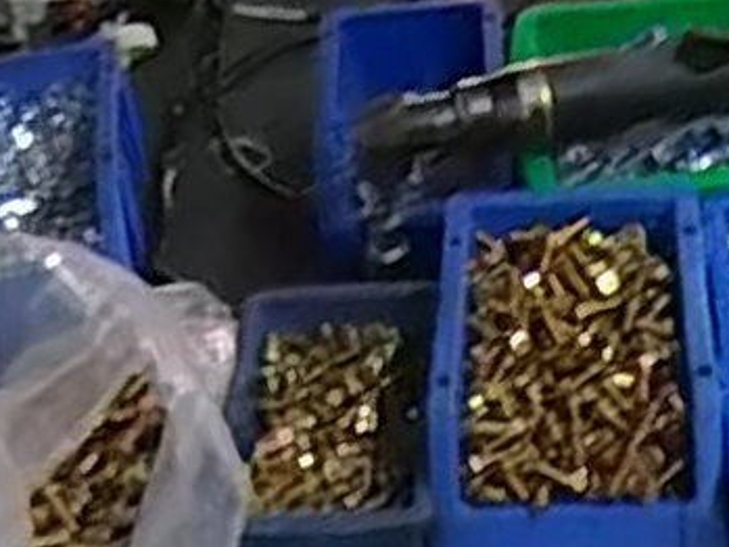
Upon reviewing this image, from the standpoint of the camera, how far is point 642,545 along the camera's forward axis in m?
0.568

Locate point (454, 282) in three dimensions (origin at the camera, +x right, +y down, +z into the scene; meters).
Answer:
(0.040, 0.004, 0.659)

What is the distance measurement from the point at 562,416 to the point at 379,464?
83mm

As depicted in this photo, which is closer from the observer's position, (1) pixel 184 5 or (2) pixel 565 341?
(2) pixel 565 341

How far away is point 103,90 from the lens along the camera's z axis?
0.833 meters

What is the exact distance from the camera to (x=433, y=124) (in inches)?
27.11

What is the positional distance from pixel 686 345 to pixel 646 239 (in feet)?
0.250

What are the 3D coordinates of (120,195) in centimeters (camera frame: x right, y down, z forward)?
(-12.1, -3.9, 75.6)

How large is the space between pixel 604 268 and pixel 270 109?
1.185ft

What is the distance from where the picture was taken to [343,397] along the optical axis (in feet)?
2.212

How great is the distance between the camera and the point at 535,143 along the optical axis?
2.333 feet

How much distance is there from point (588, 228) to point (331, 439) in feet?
0.484

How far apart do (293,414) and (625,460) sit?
0.163m

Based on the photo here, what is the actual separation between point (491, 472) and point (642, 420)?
0.063 m

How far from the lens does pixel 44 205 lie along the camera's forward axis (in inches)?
32.02

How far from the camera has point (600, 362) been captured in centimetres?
61.3

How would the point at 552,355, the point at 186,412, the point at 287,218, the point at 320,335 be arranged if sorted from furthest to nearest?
the point at 287,218 > the point at 320,335 > the point at 552,355 > the point at 186,412

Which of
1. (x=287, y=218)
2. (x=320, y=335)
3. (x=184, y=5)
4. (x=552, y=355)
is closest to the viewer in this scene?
(x=552, y=355)

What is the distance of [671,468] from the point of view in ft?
1.891

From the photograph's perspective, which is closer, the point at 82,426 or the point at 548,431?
the point at 548,431

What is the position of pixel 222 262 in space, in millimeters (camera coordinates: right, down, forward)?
(-81, -7, 867)

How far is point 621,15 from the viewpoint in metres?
0.830

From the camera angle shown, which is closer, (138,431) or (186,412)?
(186,412)
